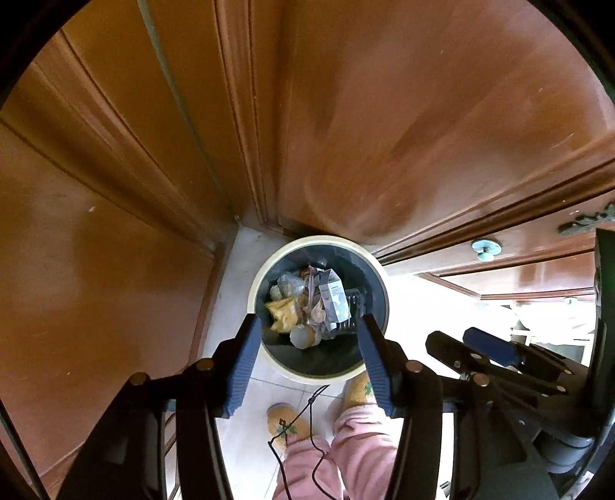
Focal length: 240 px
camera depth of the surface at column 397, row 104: 5 in
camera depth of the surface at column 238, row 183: 13 in
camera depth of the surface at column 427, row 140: 6 in
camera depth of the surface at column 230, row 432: 19 in
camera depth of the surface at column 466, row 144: 5 in
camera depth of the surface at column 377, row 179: 9 in
